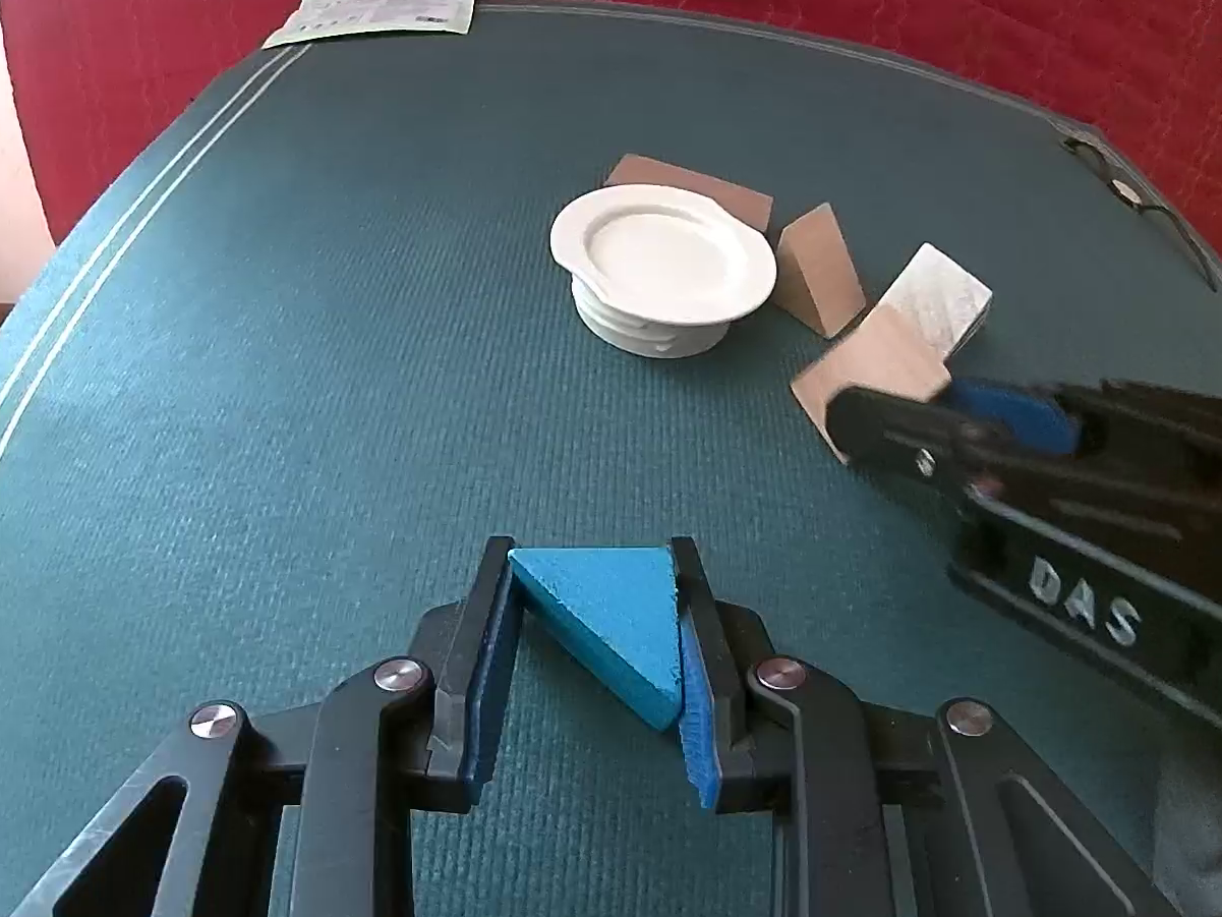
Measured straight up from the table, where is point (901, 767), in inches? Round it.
2
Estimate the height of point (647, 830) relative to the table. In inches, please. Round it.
0
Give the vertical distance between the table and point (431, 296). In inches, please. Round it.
0
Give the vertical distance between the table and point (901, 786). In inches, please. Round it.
2
